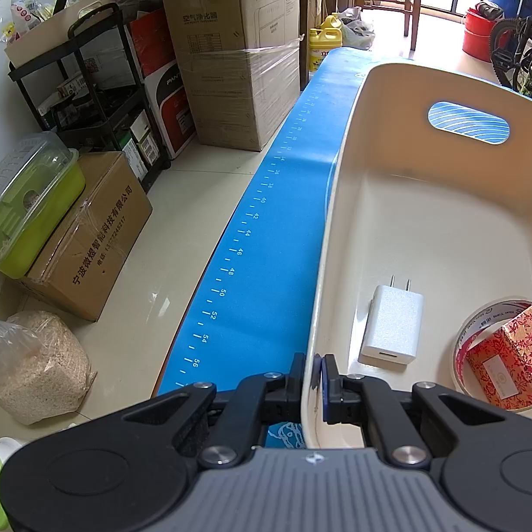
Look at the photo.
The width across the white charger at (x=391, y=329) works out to 4 cm.
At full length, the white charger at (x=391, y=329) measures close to 5 cm.
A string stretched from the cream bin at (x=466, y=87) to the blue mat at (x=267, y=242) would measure 22 cm.
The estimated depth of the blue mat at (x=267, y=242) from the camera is 27 cm.
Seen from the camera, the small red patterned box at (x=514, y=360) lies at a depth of 17 cm.
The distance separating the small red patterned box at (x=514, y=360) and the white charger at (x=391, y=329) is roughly 8 cm.
